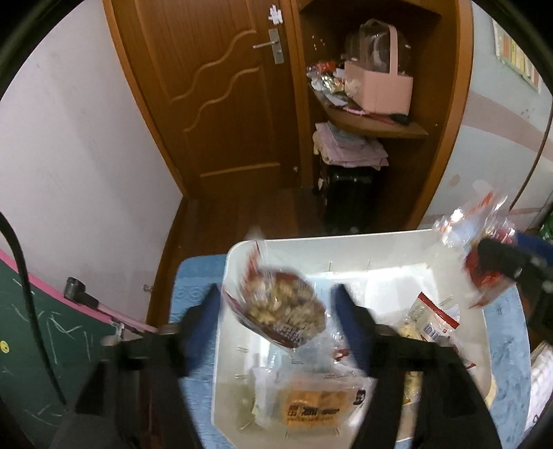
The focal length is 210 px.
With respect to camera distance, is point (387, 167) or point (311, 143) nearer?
point (387, 167)

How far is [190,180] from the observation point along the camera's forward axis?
131.7cm

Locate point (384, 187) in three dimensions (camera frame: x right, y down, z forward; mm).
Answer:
(493, -211, 857)

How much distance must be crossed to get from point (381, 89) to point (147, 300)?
1328mm

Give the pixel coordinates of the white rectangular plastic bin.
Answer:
(460, 273)

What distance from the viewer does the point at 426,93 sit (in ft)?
1.284

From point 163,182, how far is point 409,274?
4.286 ft

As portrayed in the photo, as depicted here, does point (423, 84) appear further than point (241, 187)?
No

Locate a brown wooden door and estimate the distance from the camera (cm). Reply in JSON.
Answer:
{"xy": [214, 86], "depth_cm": 84.1}

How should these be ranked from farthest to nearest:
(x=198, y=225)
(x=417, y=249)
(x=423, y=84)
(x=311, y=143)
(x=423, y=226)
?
(x=198, y=225)
(x=311, y=143)
(x=423, y=226)
(x=423, y=84)
(x=417, y=249)

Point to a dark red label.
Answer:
[277, 307]

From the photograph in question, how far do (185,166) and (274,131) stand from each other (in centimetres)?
60.8

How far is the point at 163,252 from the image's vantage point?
1121mm

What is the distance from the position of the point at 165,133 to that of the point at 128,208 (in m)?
0.499

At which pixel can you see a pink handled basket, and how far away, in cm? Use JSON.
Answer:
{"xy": [378, 86], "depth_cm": 45.5}

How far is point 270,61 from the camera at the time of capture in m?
0.747

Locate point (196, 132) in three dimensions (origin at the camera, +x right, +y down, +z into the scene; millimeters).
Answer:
(-448, -570, 1048)

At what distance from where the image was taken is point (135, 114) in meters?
0.824

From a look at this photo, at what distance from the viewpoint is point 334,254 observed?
0.861 feet

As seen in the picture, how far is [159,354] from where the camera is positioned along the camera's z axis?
0.061 meters

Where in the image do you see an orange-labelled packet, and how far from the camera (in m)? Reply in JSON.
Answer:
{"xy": [316, 406], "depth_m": 0.153}

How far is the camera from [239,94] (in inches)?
34.85
